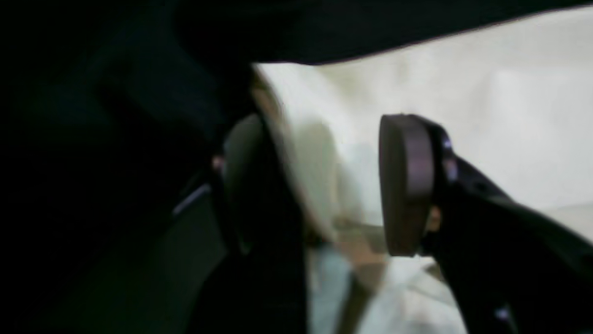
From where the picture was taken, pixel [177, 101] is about 183 mm away.
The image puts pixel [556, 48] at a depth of 133 mm.
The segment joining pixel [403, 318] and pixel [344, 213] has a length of 57 mm.
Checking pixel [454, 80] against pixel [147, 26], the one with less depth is pixel [454, 80].
